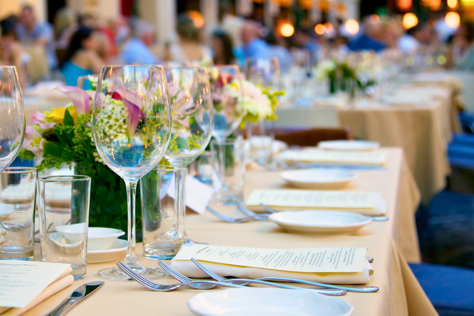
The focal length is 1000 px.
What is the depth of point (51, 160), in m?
1.235
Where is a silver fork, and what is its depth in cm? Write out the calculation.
Position in the image: (271, 279)
Endpoints: (158, 263), (378, 290)
Size in the image = √((378 − 158)² + (290 − 263)²) = 222 px
Physical size ≈ 22.7 cm
Distance = focal length × physical size ÷ size in the image = 1000 × 22.7 ÷ 222 = 102.3 cm
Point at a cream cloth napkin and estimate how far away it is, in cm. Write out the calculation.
Position in the image: (270, 273)
Endpoints: (170, 265), (369, 277)
Size in the image = √((369 − 170)² + (277 − 265)²) = 199 px
Physical size ≈ 20.4 cm
Distance = focal length × physical size ÷ size in the image = 1000 × 20.4 ÷ 199 = 102.5 cm
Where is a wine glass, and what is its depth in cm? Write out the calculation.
Position in the image: (132, 137)
Endpoints: (130, 278), (132, 66)
Size in the image = √((132 − 130)² + (278 − 66)²) = 212 px
Physical size ≈ 21.2 cm
Distance = focal length × physical size ÷ size in the image = 1000 × 21.2 ÷ 212 = 100.0 cm
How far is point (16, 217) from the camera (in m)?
1.077
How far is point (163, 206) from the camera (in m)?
1.117
